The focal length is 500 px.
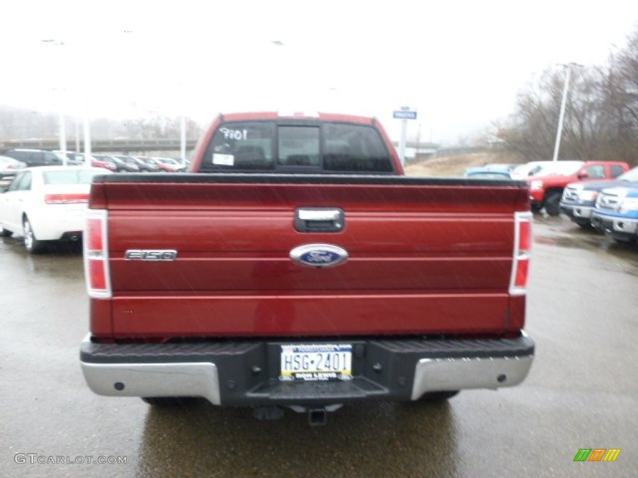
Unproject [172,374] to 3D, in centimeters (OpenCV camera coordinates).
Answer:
(-71, 65, 240)

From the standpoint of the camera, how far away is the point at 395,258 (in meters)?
2.49

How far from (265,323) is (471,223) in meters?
1.16

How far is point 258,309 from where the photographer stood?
8.14 ft

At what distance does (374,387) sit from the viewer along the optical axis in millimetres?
2553

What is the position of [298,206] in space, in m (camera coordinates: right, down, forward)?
(-0.10, -0.16, 2.45)

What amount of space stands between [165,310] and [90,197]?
0.64m

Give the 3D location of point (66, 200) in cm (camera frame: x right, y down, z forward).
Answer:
(-418, -63, 824)

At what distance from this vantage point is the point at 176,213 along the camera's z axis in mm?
2369

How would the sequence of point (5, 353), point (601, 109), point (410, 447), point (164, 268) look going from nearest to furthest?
point (164, 268) < point (410, 447) < point (5, 353) < point (601, 109)

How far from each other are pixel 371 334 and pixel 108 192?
147cm

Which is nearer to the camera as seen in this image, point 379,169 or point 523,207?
point 523,207

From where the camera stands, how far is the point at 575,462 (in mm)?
2986

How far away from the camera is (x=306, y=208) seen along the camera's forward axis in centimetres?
245

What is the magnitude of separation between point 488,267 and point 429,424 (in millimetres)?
1373

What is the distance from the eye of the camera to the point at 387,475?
2.82 m

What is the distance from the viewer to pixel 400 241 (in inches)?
97.9

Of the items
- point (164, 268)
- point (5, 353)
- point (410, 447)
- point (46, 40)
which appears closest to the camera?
point (164, 268)

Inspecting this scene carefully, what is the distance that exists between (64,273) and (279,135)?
4635 millimetres

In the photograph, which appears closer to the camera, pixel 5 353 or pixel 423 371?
pixel 423 371

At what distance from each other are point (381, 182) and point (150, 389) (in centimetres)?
152

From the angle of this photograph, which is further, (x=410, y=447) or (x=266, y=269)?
(x=410, y=447)

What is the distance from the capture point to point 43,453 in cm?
295
